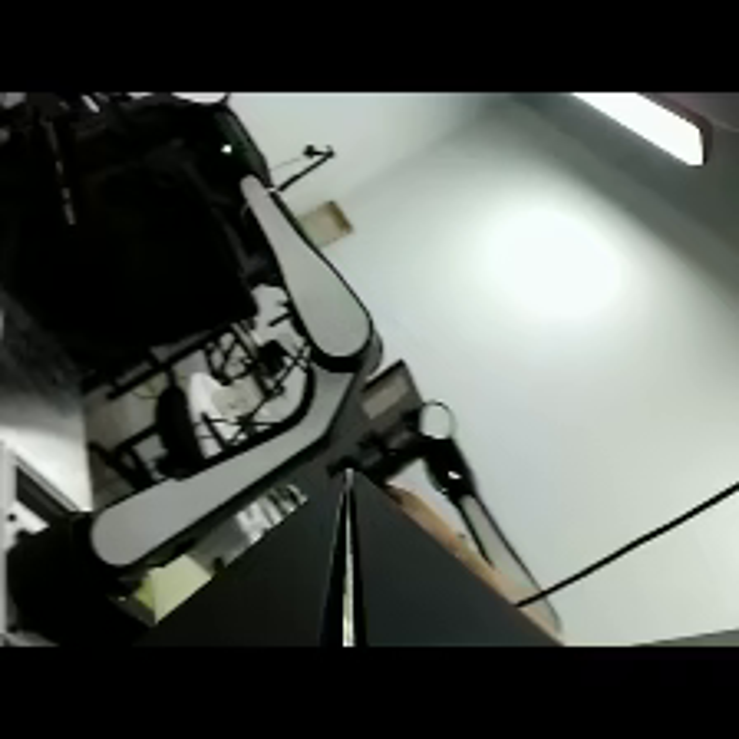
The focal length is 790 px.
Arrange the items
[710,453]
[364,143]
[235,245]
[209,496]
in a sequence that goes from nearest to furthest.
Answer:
[209,496], [235,245], [710,453], [364,143]

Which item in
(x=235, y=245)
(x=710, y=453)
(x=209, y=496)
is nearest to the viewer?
(x=209, y=496)

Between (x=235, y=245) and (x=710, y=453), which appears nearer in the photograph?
(x=235, y=245)

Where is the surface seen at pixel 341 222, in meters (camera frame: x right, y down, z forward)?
(-0.015, -0.921, 4.577)

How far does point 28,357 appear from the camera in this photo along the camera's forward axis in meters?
1.050

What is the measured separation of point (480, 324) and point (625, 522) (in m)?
1.212

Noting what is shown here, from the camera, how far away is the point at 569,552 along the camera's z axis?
3.150m

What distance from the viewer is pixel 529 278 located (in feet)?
12.951

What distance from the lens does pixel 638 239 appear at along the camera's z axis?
152.62 inches

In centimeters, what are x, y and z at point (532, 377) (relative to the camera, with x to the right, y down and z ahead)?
(86.5, -2.0, 363.4)

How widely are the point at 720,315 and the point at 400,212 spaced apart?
5.885 feet

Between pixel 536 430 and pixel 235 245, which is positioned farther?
pixel 536 430

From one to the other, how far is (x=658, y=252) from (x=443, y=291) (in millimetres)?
1044

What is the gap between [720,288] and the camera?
3579 millimetres

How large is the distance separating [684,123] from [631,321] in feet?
2.863

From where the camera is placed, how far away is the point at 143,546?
2.262ft

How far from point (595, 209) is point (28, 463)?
3.731 meters

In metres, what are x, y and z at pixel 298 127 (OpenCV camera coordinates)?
(-0.246, -1.385, 4.296)

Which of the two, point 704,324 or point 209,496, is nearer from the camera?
point 209,496

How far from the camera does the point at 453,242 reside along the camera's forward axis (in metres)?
4.242

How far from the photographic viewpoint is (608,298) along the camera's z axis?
373.6 centimetres

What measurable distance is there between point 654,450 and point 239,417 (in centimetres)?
200.1

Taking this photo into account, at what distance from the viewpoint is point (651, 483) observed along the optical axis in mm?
3186
